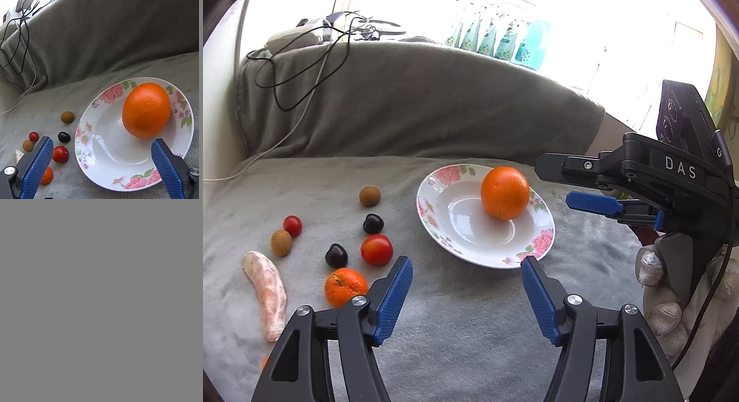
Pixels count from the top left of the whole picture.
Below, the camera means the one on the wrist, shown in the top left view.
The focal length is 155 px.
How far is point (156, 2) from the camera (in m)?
0.220
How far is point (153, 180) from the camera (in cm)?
15.1
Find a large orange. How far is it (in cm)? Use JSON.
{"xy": [146, 114], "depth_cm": 17.6}
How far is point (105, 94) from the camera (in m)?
0.274
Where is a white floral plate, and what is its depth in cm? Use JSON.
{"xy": [100, 166], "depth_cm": 20.6}
